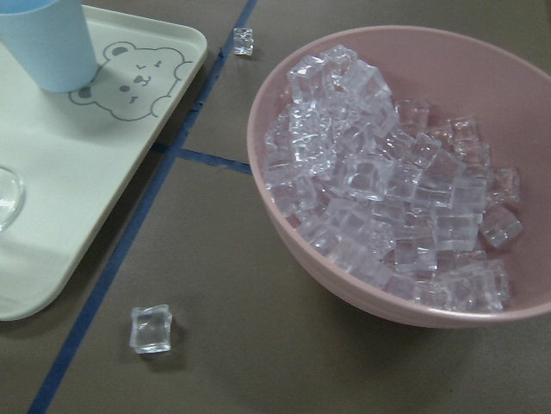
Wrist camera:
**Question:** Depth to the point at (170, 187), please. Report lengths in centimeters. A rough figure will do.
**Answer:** 31 cm

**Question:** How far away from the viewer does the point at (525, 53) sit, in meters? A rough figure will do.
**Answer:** 0.41 m

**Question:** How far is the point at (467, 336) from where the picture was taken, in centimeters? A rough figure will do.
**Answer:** 26 cm

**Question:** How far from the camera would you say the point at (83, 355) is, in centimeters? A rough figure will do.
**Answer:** 25 cm

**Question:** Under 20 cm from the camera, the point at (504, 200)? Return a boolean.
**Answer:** false

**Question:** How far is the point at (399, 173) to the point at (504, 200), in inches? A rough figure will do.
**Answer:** 3 in

